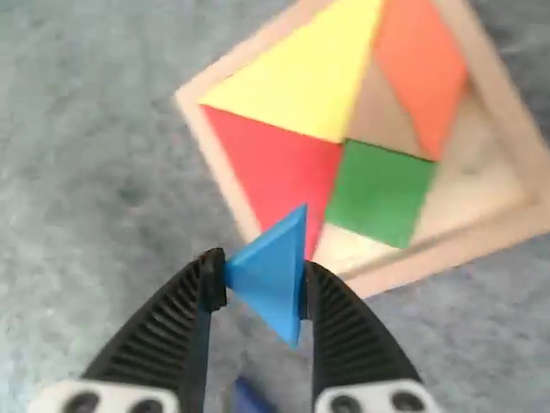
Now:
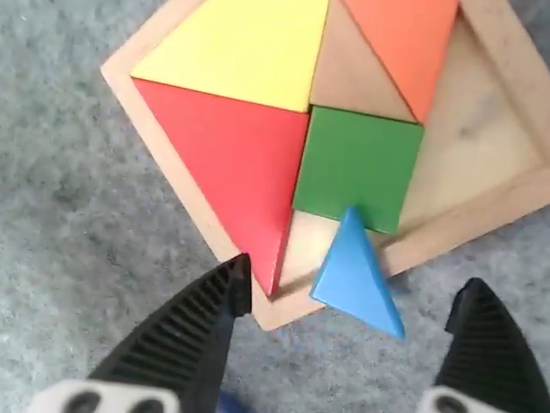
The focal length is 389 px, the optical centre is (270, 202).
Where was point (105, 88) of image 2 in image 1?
[174, 108]
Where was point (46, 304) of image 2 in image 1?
[94, 285]
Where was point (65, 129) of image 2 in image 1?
[134, 138]
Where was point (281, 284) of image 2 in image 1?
hidden
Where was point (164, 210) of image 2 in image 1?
[211, 212]
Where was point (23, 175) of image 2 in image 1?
[92, 172]
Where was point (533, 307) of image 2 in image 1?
[518, 323]
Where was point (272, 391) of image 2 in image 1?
[286, 380]
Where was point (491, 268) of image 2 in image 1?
[485, 286]
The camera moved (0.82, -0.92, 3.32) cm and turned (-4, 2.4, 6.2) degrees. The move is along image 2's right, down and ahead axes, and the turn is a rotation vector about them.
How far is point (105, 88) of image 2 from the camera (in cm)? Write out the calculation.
Match in image 1: (174, 108)
Lens distortion: small
Corrected for the turn = (174, 108) rotated by (4, -2.4, -6.2) degrees = (143, 90)
Disparity in x = 143 − 105 = 38 px
Pixels from centre = 143 − 270 = -127 px
Depth = (focal length × move right − pixels from centre × move ahead) / disparity = (389 × 0.82 − (-127) × 3.32) / 38 = (318.98 − (-421.64)) / 38 = 740.62 / 38 = 19.5 cm
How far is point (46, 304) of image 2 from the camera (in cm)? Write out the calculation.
Match in image 1: (94, 285)
Lens distortion: small
Corrected for the turn = (94, 285) rotated by (4, -2.4, -6.2) degrees = (85, 278)
Disparity in x = 85 − 46 = 39 px
Pixels from centre = 85 − 270 = -185 px
Depth = (focal length × move right − pixels from centre × move ahead) / disparity = (389 × 0.82 − (-185) × 3.32) / 39 = (318.98 − (-614.2)) / 39 = 933.18 / 39 = 23.9 cm
